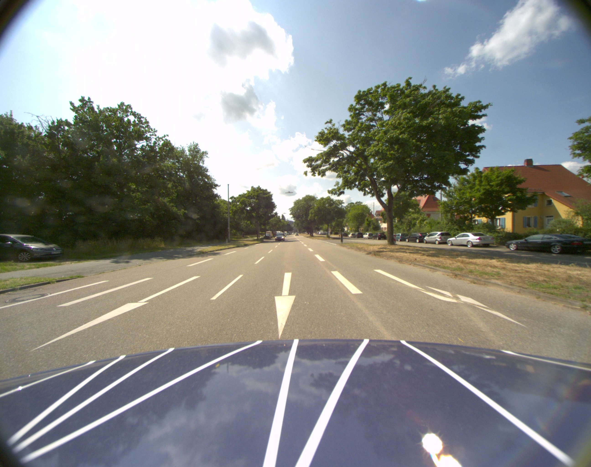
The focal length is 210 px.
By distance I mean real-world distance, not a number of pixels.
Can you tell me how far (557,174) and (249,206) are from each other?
47463 mm

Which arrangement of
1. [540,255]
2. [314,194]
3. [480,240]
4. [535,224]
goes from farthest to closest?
[314,194] → [535,224] → [480,240] → [540,255]

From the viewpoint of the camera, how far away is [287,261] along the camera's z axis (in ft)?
38.6

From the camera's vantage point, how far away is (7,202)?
1570 centimetres

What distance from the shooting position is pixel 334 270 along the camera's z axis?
8.67m

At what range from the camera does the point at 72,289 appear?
7.19 m

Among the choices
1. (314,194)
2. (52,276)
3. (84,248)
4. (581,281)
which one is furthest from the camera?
(314,194)

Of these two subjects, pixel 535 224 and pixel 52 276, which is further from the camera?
pixel 535 224

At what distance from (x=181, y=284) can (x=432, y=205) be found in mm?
57662

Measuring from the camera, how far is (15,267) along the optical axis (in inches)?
419

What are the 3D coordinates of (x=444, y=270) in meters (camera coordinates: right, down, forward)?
(5.25, 1.22, 7.35)

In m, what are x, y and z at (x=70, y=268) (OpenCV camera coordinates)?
(-11.93, 1.73, 10.93)

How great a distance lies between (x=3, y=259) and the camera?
11981 mm

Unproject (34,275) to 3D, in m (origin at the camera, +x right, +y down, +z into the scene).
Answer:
(-11.68, 1.75, 9.24)

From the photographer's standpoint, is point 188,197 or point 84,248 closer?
point 84,248

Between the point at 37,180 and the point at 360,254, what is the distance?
86.8 ft

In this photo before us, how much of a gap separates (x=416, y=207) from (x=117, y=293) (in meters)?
49.1

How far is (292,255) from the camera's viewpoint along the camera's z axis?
15.1m

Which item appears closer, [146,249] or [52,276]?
[52,276]

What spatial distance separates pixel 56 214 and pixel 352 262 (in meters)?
23.1

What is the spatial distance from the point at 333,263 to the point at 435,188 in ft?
25.4

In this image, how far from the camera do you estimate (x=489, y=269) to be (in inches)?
288

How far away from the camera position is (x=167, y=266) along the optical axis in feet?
38.2
